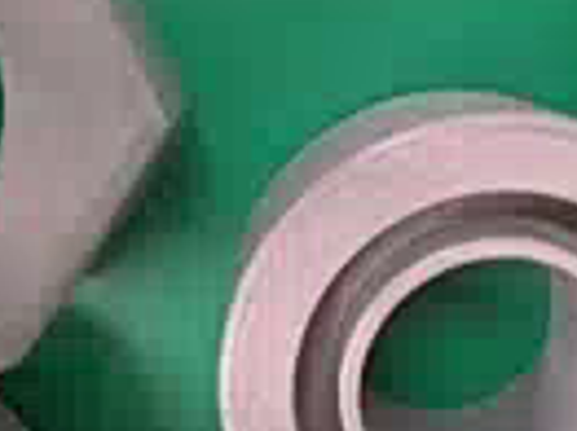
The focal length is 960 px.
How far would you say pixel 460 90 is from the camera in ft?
0.687

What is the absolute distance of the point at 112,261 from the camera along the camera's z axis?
0.222 m

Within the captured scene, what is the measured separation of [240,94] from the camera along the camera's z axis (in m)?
0.212

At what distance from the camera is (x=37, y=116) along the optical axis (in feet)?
0.584

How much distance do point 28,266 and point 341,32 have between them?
0.082 metres

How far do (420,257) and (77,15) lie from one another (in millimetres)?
75

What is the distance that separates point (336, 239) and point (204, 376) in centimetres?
7.8

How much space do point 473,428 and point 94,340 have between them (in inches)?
3.57

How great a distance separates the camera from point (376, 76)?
0.687 ft

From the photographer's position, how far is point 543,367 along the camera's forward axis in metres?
0.216

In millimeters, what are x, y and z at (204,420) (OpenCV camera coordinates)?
(-20, 49, 228)

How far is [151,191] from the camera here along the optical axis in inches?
8.59

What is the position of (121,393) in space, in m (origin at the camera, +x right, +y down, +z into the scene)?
(-0.040, 0.043, 0.228)

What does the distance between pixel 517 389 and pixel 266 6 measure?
0.104 meters

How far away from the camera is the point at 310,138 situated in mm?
213

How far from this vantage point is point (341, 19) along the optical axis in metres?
0.207

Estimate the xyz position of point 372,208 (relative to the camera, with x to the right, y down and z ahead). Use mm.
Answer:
(14, -1, 161)
